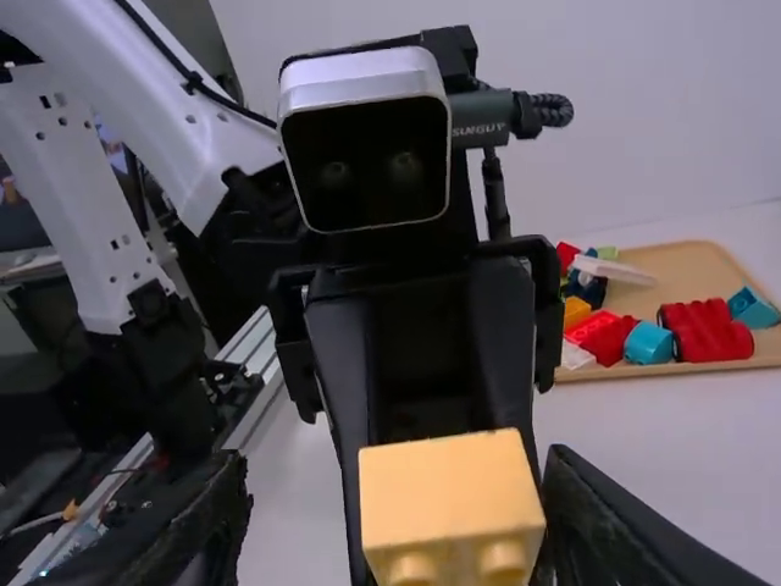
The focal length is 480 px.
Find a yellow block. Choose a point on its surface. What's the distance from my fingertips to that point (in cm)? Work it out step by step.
Where the fingertips would meet: pixel (395, 474), depth ≈ 9.5 cm
Yellow block: pixel (452, 512), depth ≈ 7.9 cm
Ahead = object depth - fingertip depth = 7.9 - 9.5 = -1.6 cm
Right of the fingertips ≈ 0.9 cm
Down from the fingertips ≈ 0.1 cm
Distance = √(ahead² + right² + down²) = √((-1.6)² + 0.9² + 0.1²) = 1.8 cm
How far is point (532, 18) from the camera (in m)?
0.64
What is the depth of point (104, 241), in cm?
35.7
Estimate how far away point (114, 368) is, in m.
0.39
